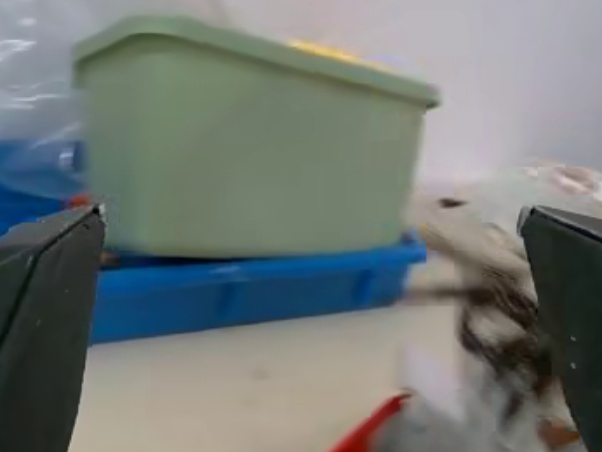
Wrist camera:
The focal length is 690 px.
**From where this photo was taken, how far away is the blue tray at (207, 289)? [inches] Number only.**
18.4

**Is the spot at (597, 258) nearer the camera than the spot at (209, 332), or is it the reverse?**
spot at (597, 258)

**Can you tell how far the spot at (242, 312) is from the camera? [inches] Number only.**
19.4

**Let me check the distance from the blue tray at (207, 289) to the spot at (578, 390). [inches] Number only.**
15.4

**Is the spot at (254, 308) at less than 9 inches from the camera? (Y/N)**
N

